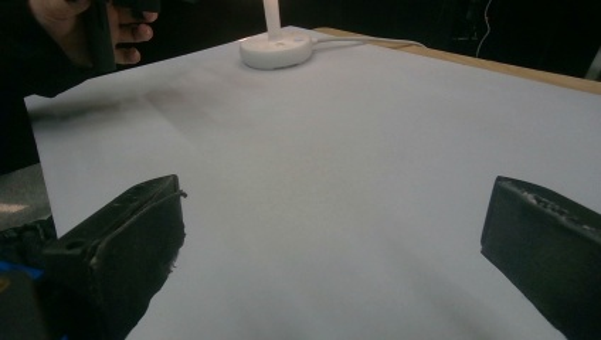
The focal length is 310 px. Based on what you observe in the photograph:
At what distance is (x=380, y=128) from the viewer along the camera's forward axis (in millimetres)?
313

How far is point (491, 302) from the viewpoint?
163 mm

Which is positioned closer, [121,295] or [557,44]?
[121,295]

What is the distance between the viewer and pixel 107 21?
1.064 ft

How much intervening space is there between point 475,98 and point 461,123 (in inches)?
2.57

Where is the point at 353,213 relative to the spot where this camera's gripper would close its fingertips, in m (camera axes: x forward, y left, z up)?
(0.110, -0.030, -0.025)

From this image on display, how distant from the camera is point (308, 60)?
0.493 meters

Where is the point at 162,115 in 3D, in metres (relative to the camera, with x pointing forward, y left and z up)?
(0.376, 0.168, 0.066)

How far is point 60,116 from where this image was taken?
399 mm

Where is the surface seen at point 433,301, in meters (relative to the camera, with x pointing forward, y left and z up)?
(0.166, -0.072, -0.071)

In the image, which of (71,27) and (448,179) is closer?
(448,179)

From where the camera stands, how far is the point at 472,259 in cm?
18.4

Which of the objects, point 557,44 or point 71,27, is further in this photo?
point 557,44

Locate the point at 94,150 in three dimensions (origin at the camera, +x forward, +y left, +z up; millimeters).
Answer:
(323, 217, 20)

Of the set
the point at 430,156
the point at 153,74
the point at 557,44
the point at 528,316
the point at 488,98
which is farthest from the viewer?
the point at 557,44

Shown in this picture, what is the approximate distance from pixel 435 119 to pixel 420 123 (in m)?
0.019

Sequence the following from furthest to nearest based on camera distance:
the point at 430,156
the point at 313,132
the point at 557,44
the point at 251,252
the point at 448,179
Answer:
1. the point at 557,44
2. the point at 313,132
3. the point at 430,156
4. the point at 448,179
5. the point at 251,252

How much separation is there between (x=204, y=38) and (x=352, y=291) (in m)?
0.687

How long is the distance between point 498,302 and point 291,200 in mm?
143

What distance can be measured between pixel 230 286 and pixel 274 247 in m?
0.037

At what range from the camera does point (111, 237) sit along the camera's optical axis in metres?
0.062

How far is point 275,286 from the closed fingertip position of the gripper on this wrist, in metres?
0.095

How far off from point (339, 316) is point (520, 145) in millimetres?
229

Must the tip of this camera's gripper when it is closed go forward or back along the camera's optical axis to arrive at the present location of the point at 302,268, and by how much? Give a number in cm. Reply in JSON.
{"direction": "forward", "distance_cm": 7.7}

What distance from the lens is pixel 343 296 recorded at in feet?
0.564

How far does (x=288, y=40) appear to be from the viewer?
1.593 ft

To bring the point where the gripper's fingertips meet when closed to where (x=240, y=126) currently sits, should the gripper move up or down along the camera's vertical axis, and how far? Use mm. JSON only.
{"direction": "up", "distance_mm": 53}
